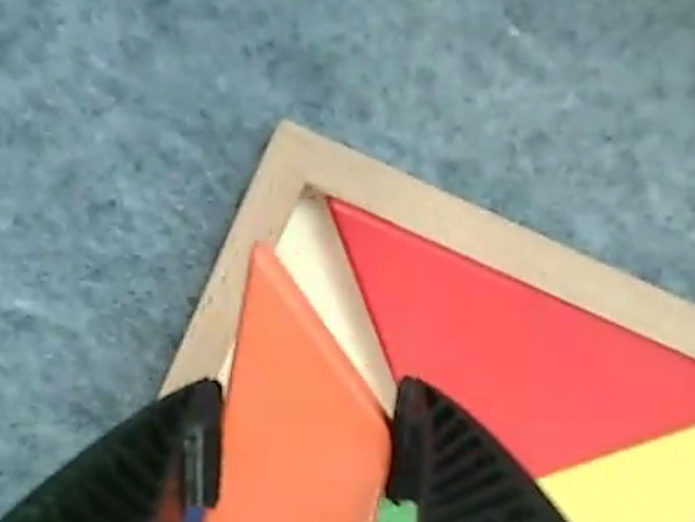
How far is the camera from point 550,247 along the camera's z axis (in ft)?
0.509

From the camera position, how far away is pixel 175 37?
0.152 m

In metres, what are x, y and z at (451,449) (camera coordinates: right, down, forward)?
(0.014, 0.026, 0.111)

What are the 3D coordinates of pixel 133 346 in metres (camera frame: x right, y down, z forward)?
(-0.045, 0.018, 0.165)

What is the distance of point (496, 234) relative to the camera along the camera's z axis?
154 mm

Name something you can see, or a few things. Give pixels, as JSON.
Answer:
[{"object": "tray", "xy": [245, 229]}]

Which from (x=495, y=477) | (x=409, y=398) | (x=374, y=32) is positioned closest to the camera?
(x=495, y=477)

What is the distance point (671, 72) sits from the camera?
16.0 centimetres

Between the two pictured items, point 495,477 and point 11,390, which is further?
point 11,390

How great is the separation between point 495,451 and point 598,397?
5.8 centimetres

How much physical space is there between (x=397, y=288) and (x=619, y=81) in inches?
2.35

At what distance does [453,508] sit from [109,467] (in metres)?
0.044

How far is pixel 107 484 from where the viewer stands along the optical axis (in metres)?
0.097

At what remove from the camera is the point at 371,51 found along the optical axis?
0.155 meters

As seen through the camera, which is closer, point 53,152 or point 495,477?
point 495,477

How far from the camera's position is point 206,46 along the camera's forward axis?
0.153m

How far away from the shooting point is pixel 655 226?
16.6cm

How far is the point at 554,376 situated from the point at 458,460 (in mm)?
58
